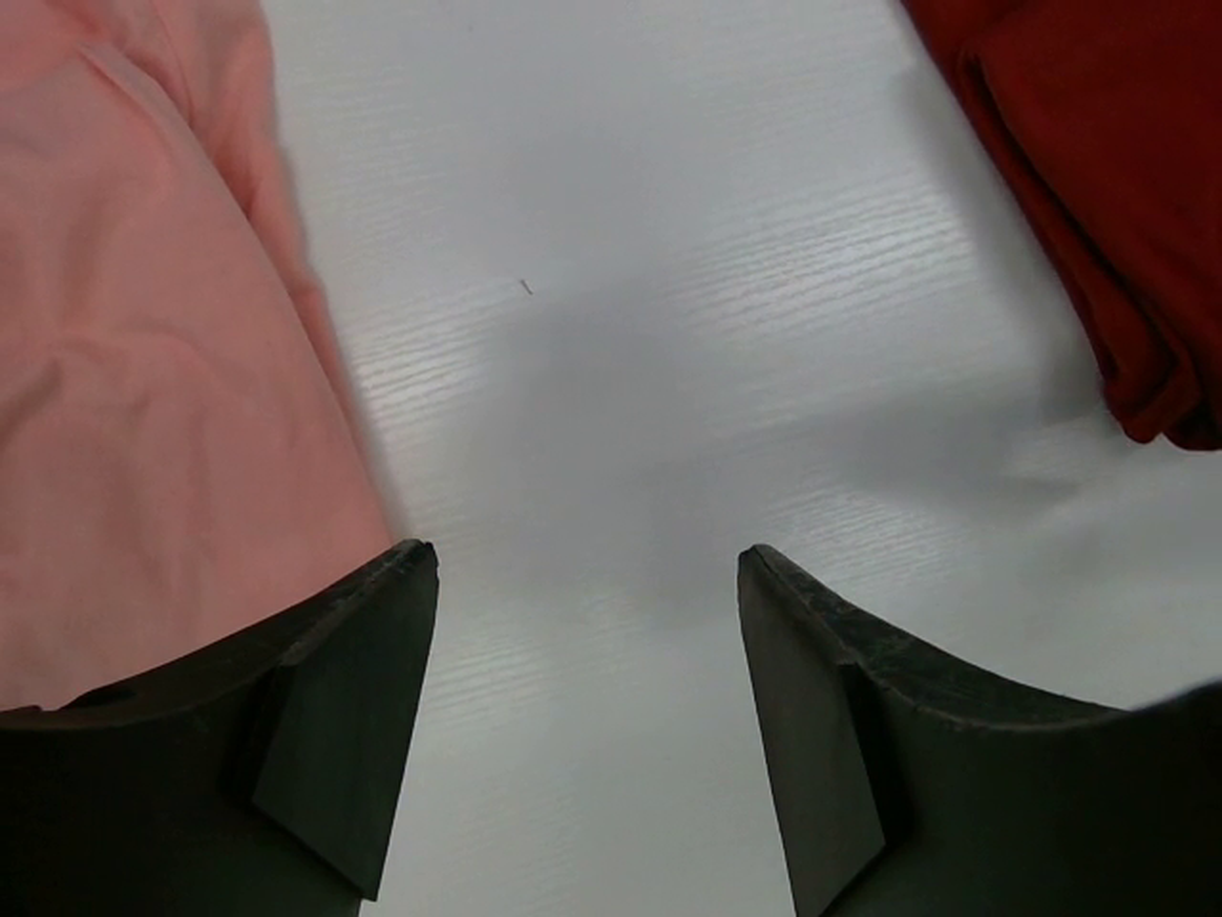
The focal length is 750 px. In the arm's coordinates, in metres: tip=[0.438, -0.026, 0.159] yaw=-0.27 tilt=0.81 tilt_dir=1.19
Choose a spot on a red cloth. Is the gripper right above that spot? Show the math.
Red cloth: at (1089, 96)
Spot straight below the gripper: (559, 478)
Gap right in the image ~ 0.193 m
Gap up in the image ~ 0.141 m
Image right, in the arm's axes = (cos(yaw), sin(yaw)) = (cos(-0.27), sin(-0.27)) = (0.964, -0.267)
Image up, in the arm's axes = (-sin(yaw), cos(yaw)) = (0.267, 0.964)
Move = gap right * image right + gap up * image up = 0.193 * (0.964, -0.267) + 0.141 * (0.267, 0.964) = (0.224, 0.084) m
Target = tip + move = (0.438, -0.026) + (0.224, 0.084) = (0.662, 0.058) m
Length of the move = sqrt(0.224**2 + 0.084**2) = 0.239 m
Lined up (within 0.02 m)? 0.239 >= 0.02, so no
